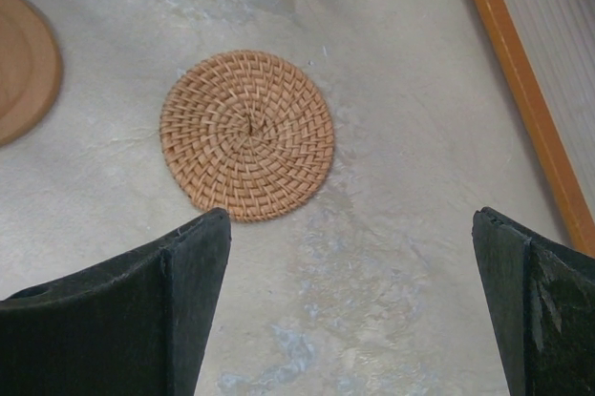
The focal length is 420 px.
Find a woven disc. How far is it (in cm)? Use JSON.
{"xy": [244, 124], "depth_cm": 23.8}
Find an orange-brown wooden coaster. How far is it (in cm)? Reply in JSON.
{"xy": [0, 48], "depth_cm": 20.7}
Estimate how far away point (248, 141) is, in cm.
23.8
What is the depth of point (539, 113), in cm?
27.8
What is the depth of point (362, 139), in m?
0.264
